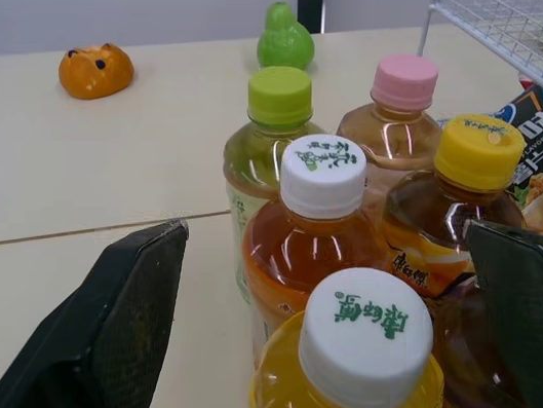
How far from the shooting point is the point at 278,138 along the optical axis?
0.615ft

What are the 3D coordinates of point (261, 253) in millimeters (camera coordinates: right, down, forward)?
(-4, 19, 155)

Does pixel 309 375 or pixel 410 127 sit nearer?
pixel 309 375

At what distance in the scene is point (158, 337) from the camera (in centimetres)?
8.0

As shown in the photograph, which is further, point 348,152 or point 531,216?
point 531,216

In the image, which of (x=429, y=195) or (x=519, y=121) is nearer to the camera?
(x=429, y=195)

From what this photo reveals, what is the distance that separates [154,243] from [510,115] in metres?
0.275

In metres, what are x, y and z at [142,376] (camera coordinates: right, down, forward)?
(-0.022, 0.030, 0.071)

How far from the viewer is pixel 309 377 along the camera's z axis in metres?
0.089

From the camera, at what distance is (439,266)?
0.156 metres

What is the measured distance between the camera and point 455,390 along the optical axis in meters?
0.121

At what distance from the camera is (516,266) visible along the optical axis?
3.04 inches

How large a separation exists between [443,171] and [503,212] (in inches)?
1.13

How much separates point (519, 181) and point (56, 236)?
1.089 ft

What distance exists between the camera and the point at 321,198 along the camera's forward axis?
13.0 centimetres

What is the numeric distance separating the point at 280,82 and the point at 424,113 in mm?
78

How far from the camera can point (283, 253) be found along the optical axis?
0.489ft

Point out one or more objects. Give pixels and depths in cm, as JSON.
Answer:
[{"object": "white cap", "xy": [364, 333], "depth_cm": 8.4}]
